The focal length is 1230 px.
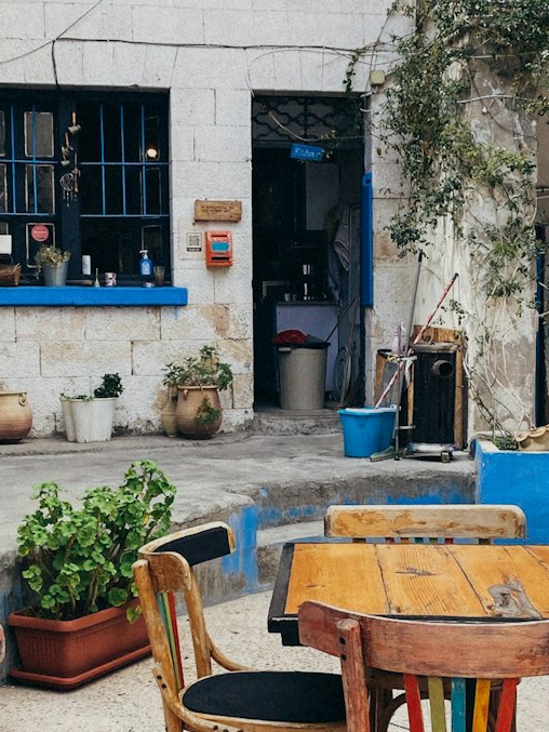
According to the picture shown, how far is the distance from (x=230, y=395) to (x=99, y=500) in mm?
4427

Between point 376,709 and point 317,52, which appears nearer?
point 376,709

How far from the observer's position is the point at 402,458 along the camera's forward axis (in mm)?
7611

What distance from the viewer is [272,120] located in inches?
384

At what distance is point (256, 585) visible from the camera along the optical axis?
241 inches

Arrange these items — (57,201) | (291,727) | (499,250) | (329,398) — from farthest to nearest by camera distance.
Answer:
(329,398) → (57,201) → (499,250) → (291,727)

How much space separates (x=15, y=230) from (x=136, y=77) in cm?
140

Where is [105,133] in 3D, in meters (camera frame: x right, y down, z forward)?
(-1.23, -1.68, 9.05)

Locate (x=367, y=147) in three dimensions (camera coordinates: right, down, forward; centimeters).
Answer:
(70, -162, 926)

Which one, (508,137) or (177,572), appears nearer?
(177,572)

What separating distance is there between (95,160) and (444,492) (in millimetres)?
3727

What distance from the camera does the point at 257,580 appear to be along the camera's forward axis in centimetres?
615

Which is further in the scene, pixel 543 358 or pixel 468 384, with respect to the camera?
pixel 543 358

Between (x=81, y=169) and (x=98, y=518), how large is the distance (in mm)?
4869

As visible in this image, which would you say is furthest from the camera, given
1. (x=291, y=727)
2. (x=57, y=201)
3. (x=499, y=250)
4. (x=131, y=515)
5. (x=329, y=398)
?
(x=329, y=398)

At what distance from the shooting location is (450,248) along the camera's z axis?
8.27 m

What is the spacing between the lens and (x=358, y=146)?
10024mm

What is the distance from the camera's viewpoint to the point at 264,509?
6541mm

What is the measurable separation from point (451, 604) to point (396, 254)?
22.5 ft

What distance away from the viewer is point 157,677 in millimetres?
2643

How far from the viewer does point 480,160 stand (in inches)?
302

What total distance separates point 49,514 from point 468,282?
3893 mm

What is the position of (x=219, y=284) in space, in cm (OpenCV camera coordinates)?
(-40, -59, 902)
